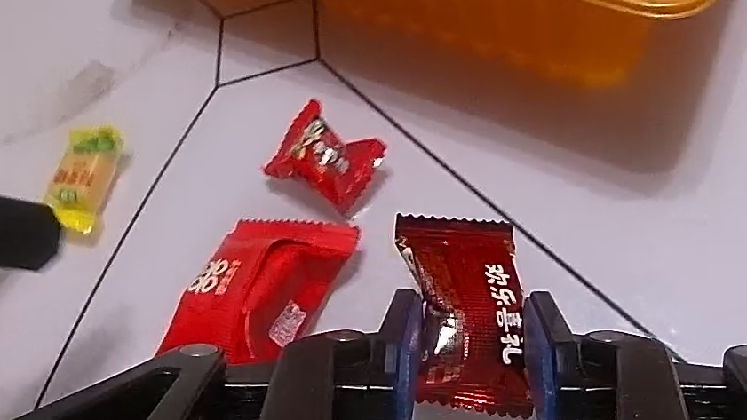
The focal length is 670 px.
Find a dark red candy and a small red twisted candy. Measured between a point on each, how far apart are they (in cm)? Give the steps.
Dark red candy: at (470, 316), depth: about 14.2 cm
Small red twisted candy: at (325, 161), depth: about 20.8 cm
Difference across the image: about 5.7 cm
Depth difference = 20.8 - 14.2 = 6.6 cm
Total distance = sqrt(difference across the image^2 + depth difference^2) = sqrt(5.7^2 + 6.6^2) = 8.7 cm
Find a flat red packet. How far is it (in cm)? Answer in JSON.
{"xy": [261, 289], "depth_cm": 17.3}
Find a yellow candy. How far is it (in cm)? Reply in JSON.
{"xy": [85, 178], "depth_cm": 22.1}
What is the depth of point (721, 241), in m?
0.196
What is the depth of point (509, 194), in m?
0.215
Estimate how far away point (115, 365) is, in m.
0.188
